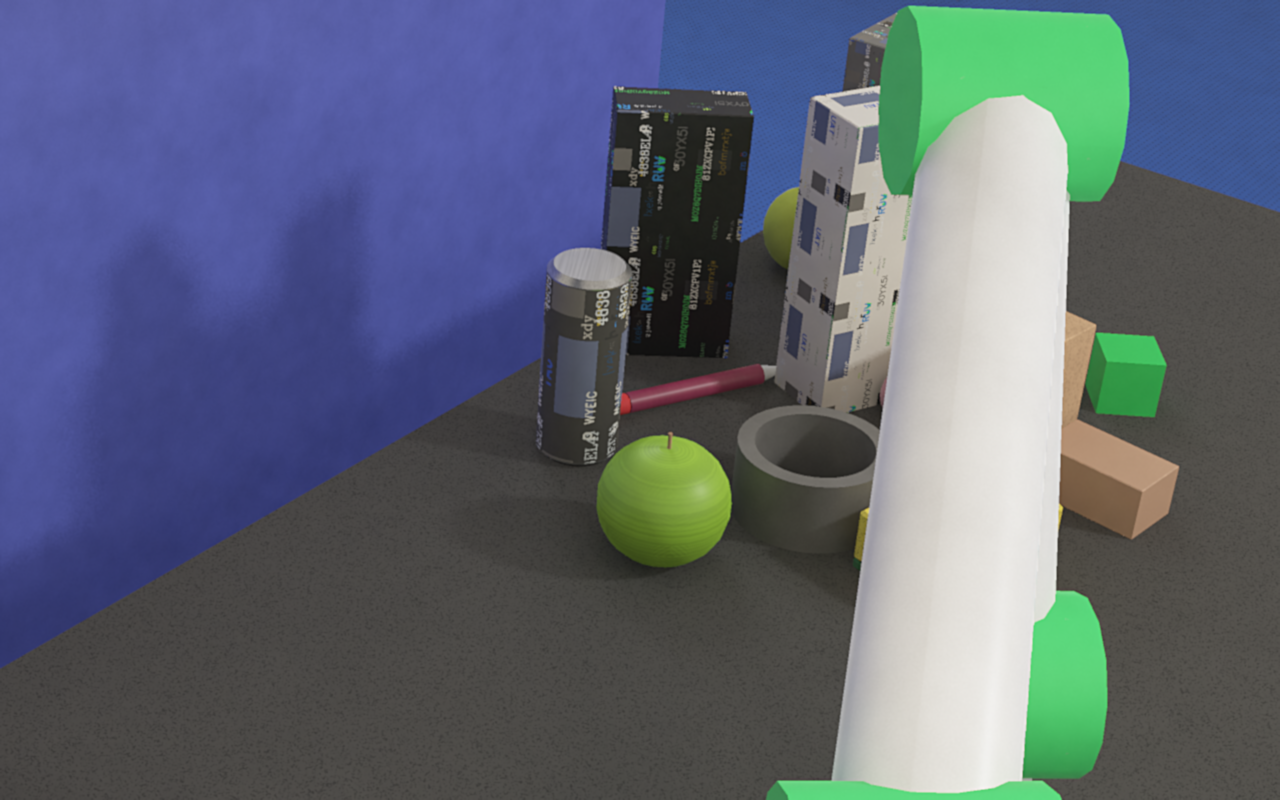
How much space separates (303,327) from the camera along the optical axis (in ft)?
6.021

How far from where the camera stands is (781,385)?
1485 mm

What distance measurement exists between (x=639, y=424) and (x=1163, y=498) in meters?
0.343

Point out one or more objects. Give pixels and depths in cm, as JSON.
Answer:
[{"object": "box", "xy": [678, 213], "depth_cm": 145.7}, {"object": "block", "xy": [1113, 480], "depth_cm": 134.7}]

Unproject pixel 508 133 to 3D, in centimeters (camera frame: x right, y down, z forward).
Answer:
(-12.2, -24.6, 198.4)

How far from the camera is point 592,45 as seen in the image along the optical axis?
2.048m

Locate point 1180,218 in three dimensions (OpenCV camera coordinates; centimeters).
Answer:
(45.1, -15.1, 178.9)

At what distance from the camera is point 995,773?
69.3 centimetres

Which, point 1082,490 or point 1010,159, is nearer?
point 1010,159

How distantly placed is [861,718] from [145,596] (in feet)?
2.036

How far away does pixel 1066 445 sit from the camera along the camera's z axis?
4.516 feet

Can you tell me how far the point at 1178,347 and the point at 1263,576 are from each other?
0.297 m

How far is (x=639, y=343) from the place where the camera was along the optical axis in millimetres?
1505

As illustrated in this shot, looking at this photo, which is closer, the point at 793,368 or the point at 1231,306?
the point at 793,368

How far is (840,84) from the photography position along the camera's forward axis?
12.385 ft

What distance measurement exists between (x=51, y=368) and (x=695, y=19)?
2.555 meters

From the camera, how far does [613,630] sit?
48.33 inches
